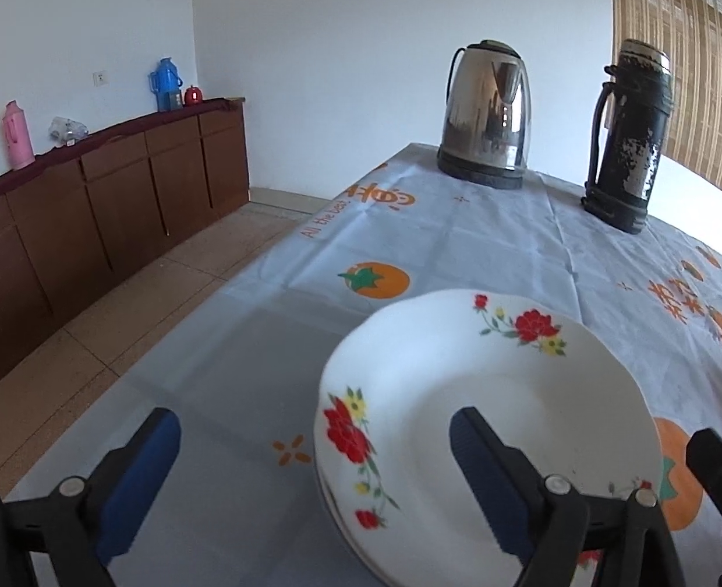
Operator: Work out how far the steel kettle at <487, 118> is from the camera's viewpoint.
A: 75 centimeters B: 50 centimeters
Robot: B
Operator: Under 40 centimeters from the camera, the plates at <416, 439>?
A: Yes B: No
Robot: A
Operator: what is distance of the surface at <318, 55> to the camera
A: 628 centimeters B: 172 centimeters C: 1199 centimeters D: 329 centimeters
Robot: B
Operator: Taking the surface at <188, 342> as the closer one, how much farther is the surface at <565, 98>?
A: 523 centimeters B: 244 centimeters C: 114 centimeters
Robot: C
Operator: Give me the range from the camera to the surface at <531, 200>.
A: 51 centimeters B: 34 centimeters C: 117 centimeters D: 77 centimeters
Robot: A
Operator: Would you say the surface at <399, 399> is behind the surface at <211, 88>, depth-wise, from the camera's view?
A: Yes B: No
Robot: B
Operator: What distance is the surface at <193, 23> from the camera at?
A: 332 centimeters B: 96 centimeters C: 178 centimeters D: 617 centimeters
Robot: C
